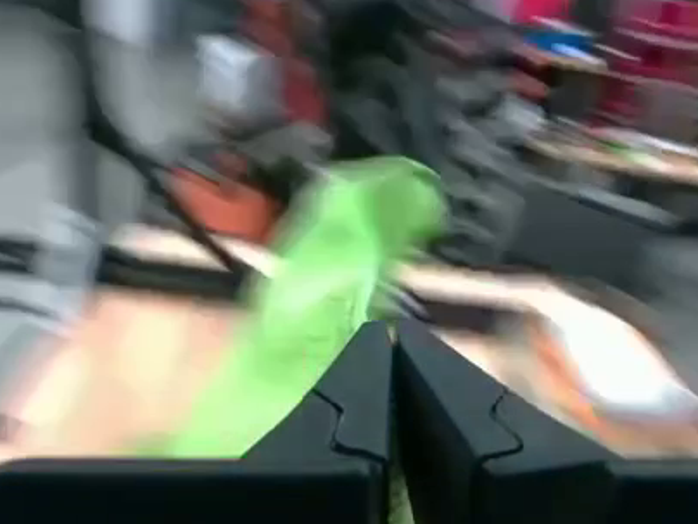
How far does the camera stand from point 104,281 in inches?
29.70

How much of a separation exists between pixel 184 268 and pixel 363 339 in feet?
2.427

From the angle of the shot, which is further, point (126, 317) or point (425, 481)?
point (126, 317)

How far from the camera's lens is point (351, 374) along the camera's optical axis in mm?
80

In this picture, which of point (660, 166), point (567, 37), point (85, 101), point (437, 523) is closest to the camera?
point (437, 523)

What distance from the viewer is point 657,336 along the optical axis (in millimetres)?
2627

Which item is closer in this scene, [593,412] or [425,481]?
[425,481]

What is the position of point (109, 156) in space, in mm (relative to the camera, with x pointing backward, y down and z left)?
(-675, -130, 296)

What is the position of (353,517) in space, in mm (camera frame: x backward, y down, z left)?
(-36, 16, 0)

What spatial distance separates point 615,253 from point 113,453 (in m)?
1.857

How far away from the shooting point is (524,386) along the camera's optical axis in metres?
0.702

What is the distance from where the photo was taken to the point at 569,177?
2.377 metres

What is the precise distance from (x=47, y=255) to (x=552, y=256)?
175.1cm

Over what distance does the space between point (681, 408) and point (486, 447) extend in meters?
0.599

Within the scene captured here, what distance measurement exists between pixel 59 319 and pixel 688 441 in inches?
27.85

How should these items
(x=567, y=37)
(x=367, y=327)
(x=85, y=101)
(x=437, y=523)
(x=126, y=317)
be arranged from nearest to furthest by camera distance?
(x=437, y=523)
(x=367, y=327)
(x=85, y=101)
(x=126, y=317)
(x=567, y=37)

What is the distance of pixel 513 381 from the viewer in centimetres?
71.9

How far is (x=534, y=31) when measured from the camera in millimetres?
2234

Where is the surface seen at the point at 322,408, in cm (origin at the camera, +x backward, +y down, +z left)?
(-6.9, 1.8, 0.3)

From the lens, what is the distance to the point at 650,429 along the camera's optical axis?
0.563 meters

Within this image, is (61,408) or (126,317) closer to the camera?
(61,408)

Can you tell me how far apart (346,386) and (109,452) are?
52.1 cm

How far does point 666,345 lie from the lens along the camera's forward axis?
2576 millimetres
